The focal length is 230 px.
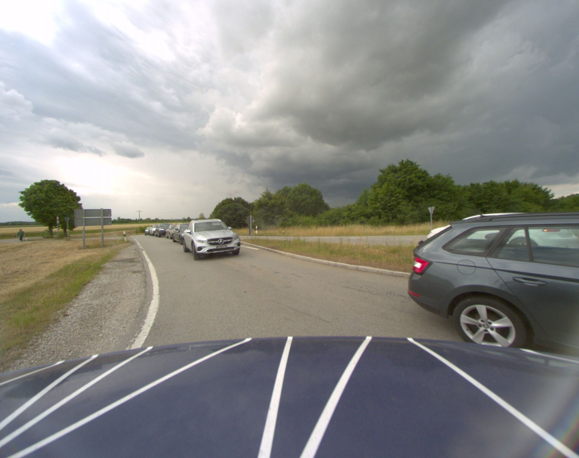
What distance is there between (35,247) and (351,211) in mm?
33994

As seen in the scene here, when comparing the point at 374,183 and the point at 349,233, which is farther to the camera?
the point at 374,183

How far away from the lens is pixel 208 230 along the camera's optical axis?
1240 centimetres

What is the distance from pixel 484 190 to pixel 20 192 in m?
63.2

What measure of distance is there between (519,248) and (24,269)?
15840mm

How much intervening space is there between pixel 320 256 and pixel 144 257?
30.1 ft

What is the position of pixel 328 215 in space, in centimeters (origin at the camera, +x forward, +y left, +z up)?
(3365, -565, 206)

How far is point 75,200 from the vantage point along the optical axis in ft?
130

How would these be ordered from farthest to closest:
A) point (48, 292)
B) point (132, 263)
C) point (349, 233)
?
1. point (349, 233)
2. point (132, 263)
3. point (48, 292)

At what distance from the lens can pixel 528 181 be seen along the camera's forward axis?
4023cm

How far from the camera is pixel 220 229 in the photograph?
38.5 feet

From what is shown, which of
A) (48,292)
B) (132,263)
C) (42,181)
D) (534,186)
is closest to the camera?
(48,292)

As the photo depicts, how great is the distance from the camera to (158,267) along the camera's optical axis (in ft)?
29.6

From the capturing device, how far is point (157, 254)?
41.7 feet

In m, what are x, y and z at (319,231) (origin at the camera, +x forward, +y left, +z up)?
(24.74, -3.20, -0.26)

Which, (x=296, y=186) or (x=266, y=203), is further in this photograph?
(x=296, y=186)

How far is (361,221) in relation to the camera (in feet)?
104

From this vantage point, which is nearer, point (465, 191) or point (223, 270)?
point (223, 270)

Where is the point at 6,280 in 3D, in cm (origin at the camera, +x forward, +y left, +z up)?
(800, 955, -174)

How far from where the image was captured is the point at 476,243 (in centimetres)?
262

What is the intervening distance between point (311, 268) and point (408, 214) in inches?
1078

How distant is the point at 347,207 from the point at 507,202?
21.2m

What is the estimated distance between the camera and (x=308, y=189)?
131 ft
